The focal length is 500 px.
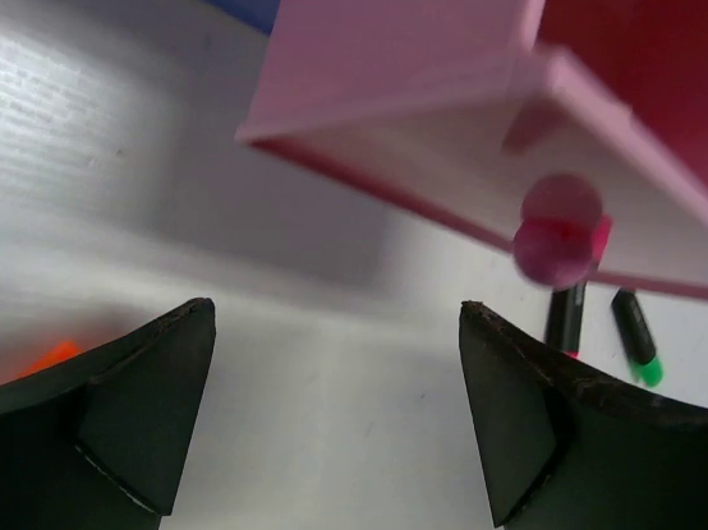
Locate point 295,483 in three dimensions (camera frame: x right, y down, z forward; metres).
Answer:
(-0.027, 0.101, 0.232)

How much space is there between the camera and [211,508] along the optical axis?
0.207 meters

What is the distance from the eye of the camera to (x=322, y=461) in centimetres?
24.0

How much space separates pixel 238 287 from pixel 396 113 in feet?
0.468

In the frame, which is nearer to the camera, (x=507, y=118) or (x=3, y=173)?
(x=507, y=118)

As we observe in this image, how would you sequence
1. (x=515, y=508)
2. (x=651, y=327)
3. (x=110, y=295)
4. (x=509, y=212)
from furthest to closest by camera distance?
(x=651, y=327) > (x=110, y=295) > (x=509, y=212) > (x=515, y=508)

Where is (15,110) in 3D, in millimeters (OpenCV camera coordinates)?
(-103, -47, 150)

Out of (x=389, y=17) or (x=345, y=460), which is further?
(x=345, y=460)

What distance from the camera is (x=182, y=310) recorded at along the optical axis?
0.133m

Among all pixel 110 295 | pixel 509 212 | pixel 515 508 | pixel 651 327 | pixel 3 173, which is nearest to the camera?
pixel 515 508

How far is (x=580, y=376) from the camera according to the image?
0.088 metres

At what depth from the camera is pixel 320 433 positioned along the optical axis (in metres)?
0.237

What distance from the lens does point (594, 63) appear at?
181 millimetres

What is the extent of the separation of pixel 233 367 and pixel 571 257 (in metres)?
0.141

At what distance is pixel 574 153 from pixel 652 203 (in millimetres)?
25

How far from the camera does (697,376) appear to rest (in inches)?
22.05

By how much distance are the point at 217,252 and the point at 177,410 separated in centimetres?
8.7

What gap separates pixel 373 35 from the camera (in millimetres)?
81

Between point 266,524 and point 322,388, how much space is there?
6.4 cm

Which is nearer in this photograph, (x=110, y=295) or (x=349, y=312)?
(x=110, y=295)

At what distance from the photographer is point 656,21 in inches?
7.24

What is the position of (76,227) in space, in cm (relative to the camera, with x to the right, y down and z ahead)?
(-9.2, -1.2, 16.4)

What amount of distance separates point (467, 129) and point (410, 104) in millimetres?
10
